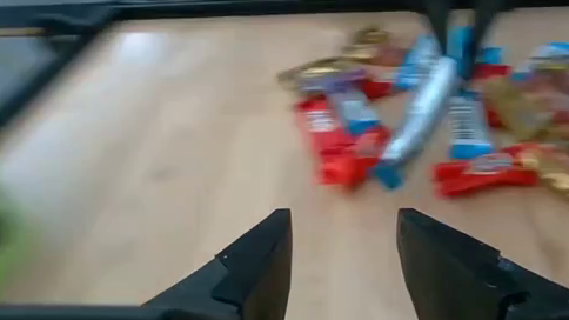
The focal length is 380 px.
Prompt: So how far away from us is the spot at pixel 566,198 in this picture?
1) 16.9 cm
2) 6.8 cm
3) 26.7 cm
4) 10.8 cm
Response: 3

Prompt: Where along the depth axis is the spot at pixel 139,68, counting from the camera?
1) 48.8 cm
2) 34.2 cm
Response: 1

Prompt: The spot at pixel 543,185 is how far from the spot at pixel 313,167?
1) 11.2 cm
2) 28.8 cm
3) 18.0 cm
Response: 3

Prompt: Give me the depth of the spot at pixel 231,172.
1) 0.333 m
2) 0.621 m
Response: 1

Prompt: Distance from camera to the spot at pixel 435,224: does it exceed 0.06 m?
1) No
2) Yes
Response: 2

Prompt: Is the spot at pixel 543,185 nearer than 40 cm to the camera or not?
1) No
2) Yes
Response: 2

